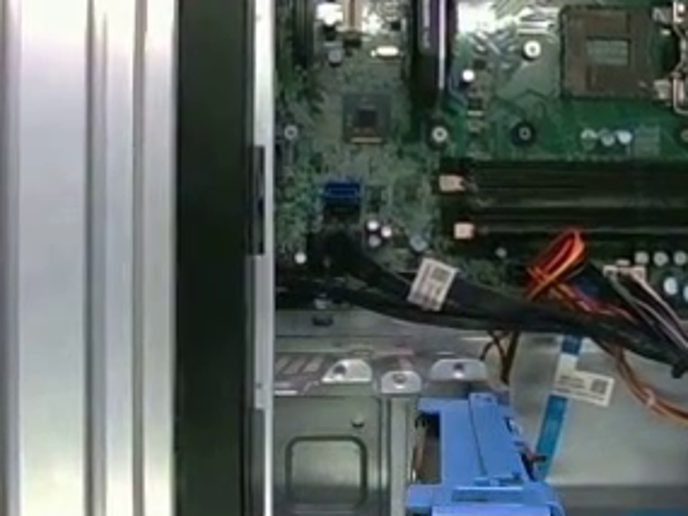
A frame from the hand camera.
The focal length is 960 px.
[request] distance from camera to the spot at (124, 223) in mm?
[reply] 451mm
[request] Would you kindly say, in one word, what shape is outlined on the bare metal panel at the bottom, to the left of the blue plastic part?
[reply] Rectangle
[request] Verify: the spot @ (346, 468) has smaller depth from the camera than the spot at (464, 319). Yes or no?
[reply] no
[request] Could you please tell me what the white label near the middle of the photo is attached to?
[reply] The black cables
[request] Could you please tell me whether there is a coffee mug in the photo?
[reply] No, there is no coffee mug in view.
